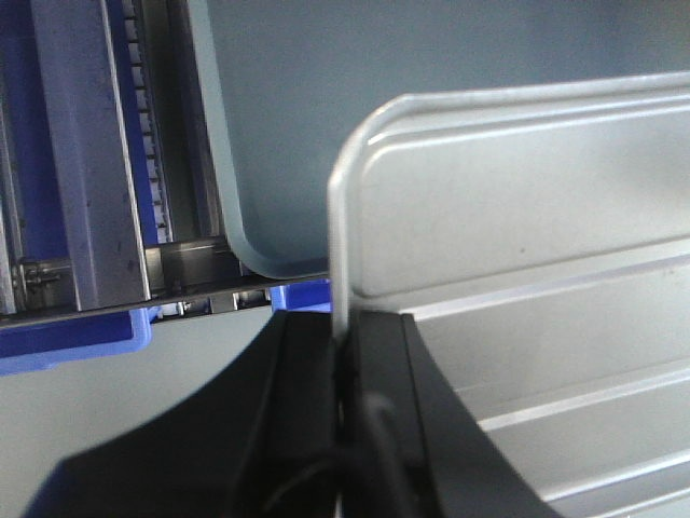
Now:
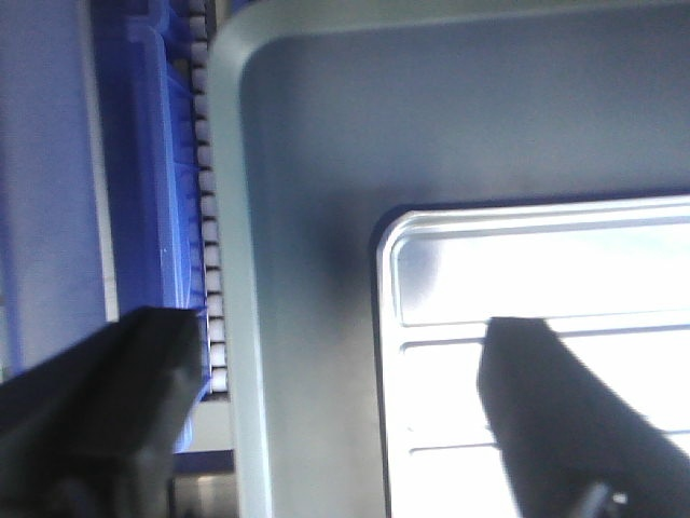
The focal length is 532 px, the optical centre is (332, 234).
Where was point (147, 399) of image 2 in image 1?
on the gripper
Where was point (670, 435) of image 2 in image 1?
[465, 130]
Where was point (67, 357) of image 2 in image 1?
on the gripper
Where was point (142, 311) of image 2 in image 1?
on the gripper
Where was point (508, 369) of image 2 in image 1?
on the gripper
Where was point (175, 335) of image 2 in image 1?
on the gripper
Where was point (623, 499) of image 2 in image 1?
out of view
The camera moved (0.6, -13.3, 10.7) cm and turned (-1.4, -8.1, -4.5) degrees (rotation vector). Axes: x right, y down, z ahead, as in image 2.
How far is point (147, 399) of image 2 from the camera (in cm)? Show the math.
Same point in image 1: it moves with the camera, so can't triangulate
Depth ≈ 8.3 cm
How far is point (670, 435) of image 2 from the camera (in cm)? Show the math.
Same point in image 1: (465, 130)
Lens distortion: small
With the camera's turn undone = (465, 130) rotated by (1.4, 8.1, 4.5) degrees = (558, 125)
Parallax in y = 125 - 435 = -310 px
Pixels from centre = 125 - 234 = -109 px
Depth = (focal length * move down - pixels from centre * move ahead) / parallax = (532 * (-13.3) - (-109) * 10.7) / (-310) = (-7075.6 - (-1166.3)) / (-310) = -5909.3 / (-310) = 19.1 cm
